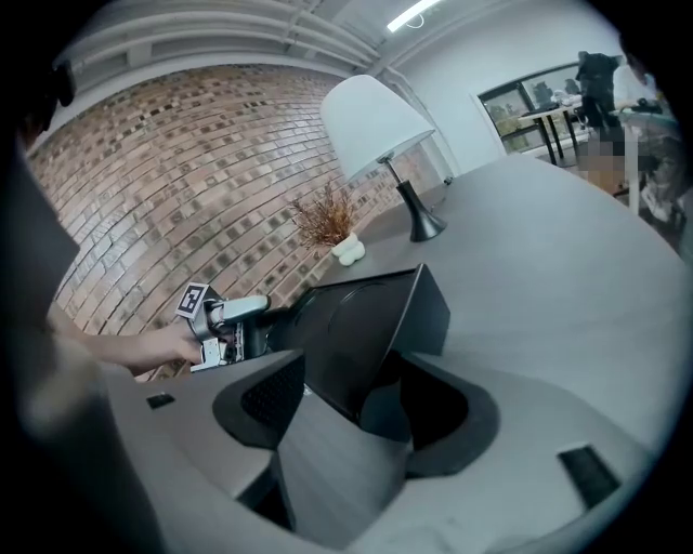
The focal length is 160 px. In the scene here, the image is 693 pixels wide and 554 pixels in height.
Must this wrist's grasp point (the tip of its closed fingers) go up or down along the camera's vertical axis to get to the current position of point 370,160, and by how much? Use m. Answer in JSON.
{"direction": "up", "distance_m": 0.249}

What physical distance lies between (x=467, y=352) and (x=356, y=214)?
99.0cm

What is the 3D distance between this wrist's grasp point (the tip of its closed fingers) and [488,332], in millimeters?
151

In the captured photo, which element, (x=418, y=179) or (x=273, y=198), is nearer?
(x=273, y=198)

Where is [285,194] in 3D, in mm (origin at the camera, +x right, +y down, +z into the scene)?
(-302, -393, 718)

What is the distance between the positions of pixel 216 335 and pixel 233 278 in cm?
40.5

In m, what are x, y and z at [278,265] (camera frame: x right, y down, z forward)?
(-0.292, -0.040, 0.661)

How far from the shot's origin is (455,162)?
224.2 centimetres

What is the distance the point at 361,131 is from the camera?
0.746ft

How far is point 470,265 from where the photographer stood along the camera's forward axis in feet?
0.690

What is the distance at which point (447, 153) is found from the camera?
2209 mm

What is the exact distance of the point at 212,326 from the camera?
8.29 inches

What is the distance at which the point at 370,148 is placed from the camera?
0.235 metres

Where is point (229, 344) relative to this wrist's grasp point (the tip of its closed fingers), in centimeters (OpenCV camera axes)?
(-19.1, 6.3, 11.9)

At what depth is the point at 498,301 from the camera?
0.144 m

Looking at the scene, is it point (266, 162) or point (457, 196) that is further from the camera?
point (266, 162)

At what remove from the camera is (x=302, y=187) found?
784mm

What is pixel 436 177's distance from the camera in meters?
2.476

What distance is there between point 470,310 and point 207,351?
1.230 ft

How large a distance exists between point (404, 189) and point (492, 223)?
0.638ft

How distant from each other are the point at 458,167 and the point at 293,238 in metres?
3.214

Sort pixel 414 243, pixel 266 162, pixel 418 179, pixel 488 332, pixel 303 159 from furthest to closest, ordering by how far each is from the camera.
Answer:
pixel 418 179, pixel 303 159, pixel 266 162, pixel 414 243, pixel 488 332

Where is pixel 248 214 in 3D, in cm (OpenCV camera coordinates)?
(-41.5, -25.3, 60.0)

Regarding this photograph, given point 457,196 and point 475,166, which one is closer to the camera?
point 457,196

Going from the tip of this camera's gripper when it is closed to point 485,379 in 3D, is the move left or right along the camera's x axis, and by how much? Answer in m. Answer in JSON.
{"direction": "right", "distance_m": 0.126}

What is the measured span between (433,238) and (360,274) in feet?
0.679

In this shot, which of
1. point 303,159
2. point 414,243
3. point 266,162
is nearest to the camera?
point 414,243
